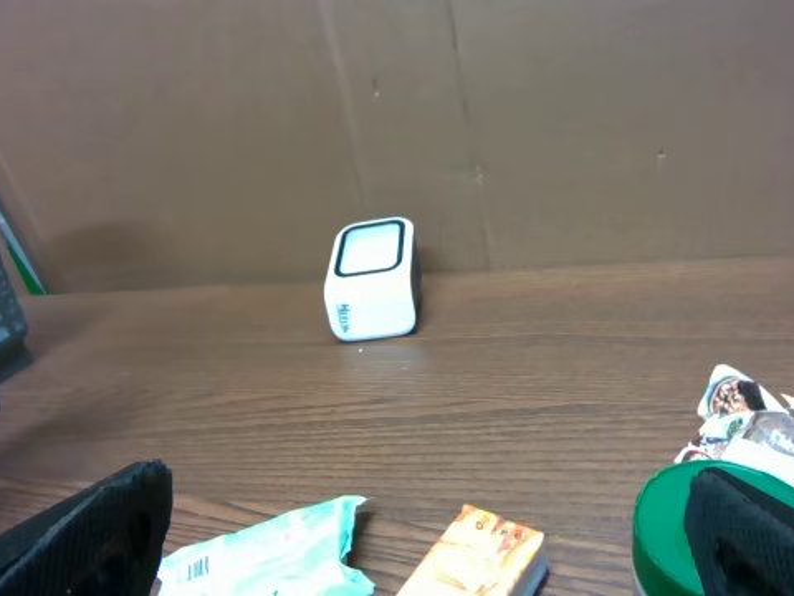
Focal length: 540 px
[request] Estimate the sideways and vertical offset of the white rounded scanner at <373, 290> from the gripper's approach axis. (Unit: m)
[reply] Left: 0.06 meters; down: 0.14 meters.
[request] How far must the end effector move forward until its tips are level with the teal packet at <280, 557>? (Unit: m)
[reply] About 0.14 meters.
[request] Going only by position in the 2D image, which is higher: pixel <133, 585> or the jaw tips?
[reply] The jaw tips.
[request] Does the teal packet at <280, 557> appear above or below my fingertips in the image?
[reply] Below.
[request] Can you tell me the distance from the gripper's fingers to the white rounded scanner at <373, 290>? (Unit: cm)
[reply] About 44 centimeters.
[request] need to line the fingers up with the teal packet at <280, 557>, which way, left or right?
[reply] Left.
